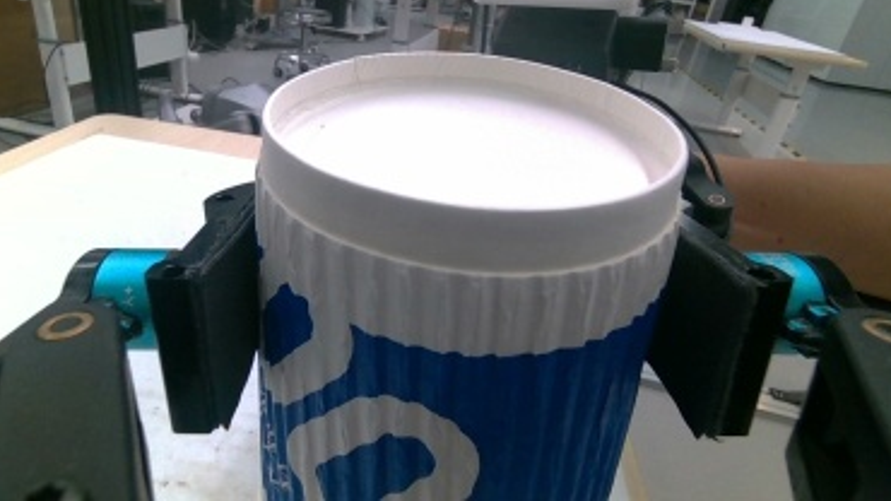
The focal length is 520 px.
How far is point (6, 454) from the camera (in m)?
0.049
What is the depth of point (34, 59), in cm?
227.4
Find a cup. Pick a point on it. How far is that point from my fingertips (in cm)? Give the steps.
Where the fingertips would meet: pixel (437, 245), depth: about 11.4 cm
Cup: pixel (473, 285), depth: about 6.5 cm
Forward = object depth - fingertip depth = 6.5 - 11.4 = -4.9 cm
Right of the fingertips: about 0.0 cm
Down from the fingertips: about 0.2 cm
Total distance = sqrt(forward^2 + right^2 + down^2) = sqrt((-4.9)^2 + 0.0^2 + 0.2^2) = 4.9 cm
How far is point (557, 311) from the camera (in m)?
0.067
